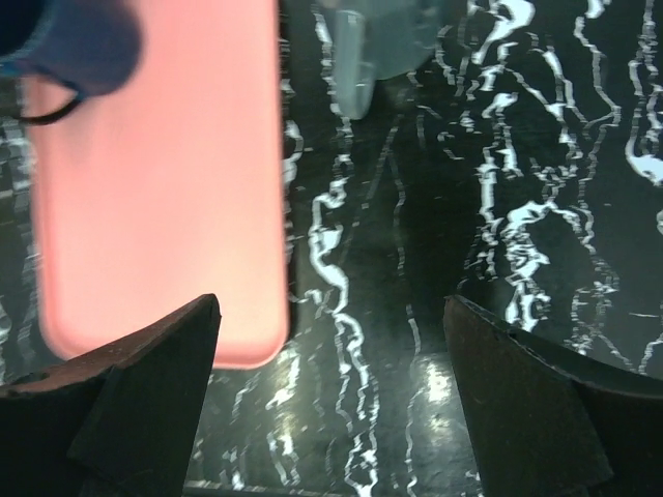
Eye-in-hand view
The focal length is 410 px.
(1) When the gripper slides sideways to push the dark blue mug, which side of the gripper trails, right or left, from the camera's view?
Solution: right
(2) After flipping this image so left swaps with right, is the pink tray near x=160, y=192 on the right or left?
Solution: right
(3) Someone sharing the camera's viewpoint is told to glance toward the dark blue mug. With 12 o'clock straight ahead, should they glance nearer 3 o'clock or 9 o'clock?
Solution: 9 o'clock
